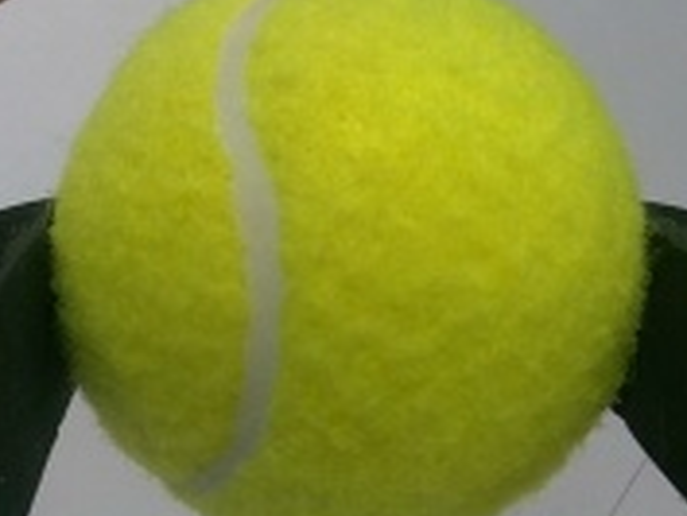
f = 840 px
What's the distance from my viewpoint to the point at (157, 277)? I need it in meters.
Maybe 0.086 meters.
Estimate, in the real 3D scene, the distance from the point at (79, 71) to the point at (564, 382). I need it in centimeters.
Looks like 28.5 centimeters.
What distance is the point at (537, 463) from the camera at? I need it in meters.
Maybe 0.093 meters.
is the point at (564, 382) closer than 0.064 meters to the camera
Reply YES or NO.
NO
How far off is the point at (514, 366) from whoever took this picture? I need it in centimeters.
Depth: 8.6 centimeters.
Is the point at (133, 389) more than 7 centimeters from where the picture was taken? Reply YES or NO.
YES
